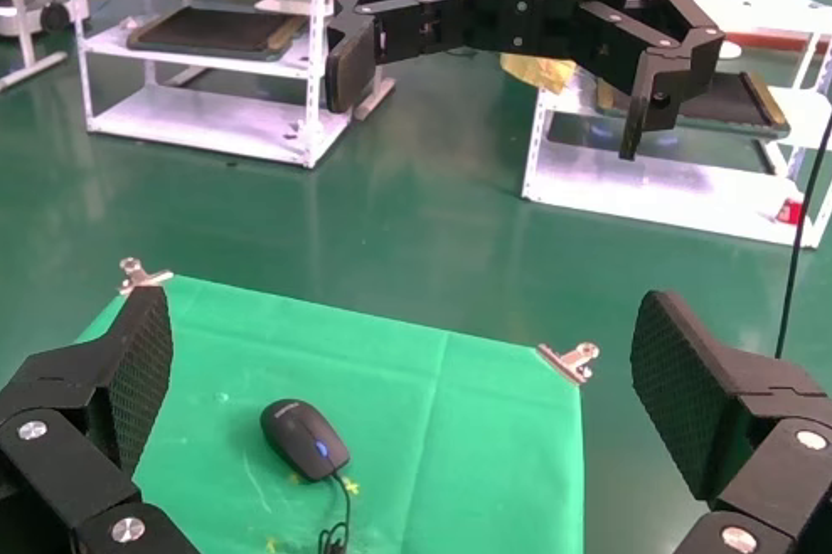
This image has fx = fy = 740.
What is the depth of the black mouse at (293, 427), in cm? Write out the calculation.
Real size ~ 10.0 cm
Opposite edges: (270, 404), (335, 470)
Size in the image = sqrt((335 - 270)**2 + (470 - 404)**2) = 93 px
Distance from the camera = focal length * real size / size in the image = 740 * 10.0 / 93 = 79.6 cm
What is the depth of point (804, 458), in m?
0.099
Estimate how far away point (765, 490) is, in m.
0.093
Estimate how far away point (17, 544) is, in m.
0.105
